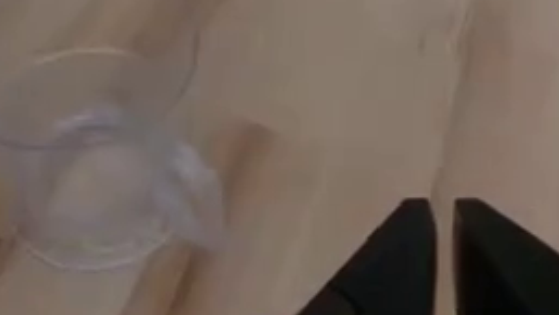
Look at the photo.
the point at (505, 133) camera distance	30.3 centimetres
the point at (270, 55) range from camera	31.5 centimetres
the point at (140, 72) depth	30.4 centimetres
